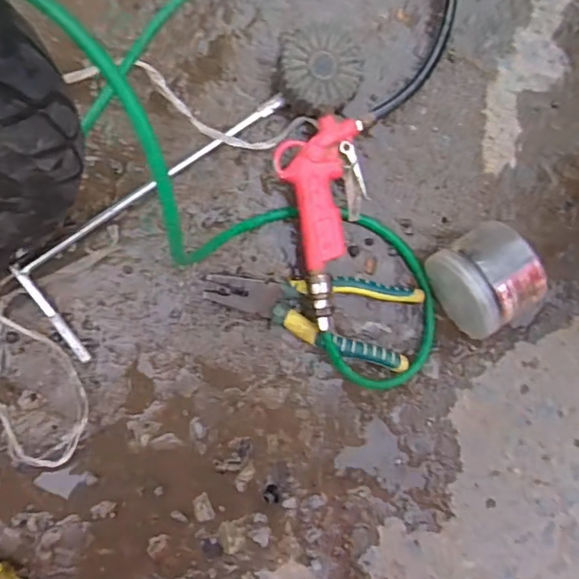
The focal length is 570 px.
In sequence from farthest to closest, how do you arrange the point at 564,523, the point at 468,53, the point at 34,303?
1. the point at 564,523
2. the point at 468,53
3. the point at 34,303

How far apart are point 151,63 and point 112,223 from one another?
14.3 centimetres

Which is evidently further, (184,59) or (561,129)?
(561,129)

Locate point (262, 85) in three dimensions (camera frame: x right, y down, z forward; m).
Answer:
(-0.024, -0.182, 0.510)

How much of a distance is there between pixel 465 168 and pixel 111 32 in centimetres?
33.9

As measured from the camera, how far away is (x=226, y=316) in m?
0.517

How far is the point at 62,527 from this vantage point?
505 millimetres

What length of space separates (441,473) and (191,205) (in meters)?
0.354

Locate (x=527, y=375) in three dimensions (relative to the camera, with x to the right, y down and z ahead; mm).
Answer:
(243, 88, 581)

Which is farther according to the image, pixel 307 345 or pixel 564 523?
pixel 564 523

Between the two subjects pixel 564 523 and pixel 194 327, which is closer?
pixel 194 327

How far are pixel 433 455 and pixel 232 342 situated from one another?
229 mm

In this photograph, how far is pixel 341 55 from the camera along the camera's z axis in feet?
1.569

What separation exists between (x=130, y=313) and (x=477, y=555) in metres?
0.423

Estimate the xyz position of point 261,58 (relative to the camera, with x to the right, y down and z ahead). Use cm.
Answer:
(-2.5, -20.6, 51.0)

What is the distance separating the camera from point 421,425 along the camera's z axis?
22.03 inches

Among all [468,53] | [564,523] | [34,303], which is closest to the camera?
[34,303]

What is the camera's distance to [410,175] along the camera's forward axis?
20.96 inches

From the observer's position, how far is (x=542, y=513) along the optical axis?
0.609m

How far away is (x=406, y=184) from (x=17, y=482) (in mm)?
435

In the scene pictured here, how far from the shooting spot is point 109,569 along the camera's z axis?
517 mm

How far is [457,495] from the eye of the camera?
57.1 cm

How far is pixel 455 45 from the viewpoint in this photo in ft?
1.765
